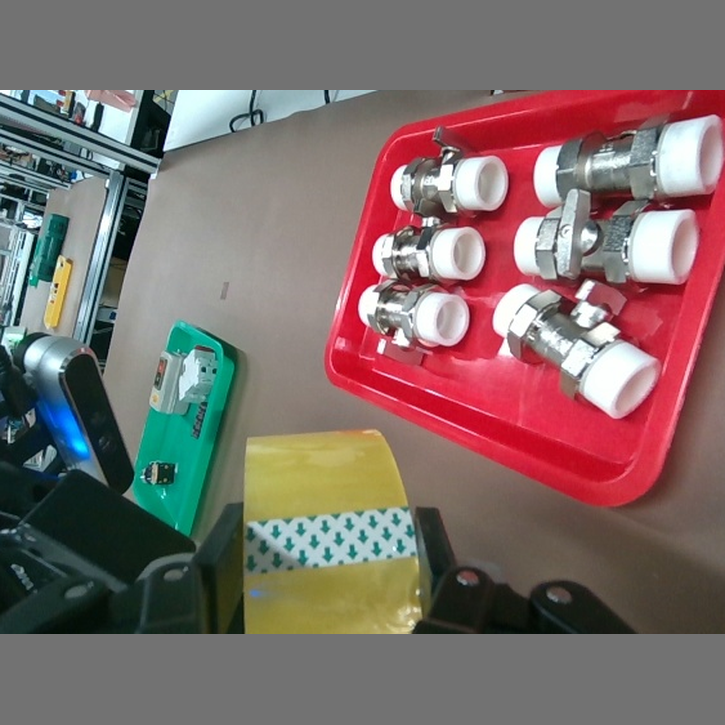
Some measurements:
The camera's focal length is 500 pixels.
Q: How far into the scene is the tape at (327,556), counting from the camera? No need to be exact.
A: 136 millimeters.
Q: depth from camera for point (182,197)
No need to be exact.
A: 1113 millimeters.
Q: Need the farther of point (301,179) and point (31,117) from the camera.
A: Point (31,117).
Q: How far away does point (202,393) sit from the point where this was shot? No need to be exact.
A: 769 millimeters.
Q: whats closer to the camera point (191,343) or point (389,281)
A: Point (389,281).
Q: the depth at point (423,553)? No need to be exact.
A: 130 millimeters.
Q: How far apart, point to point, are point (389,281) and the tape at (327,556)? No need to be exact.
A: 336 millimeters.
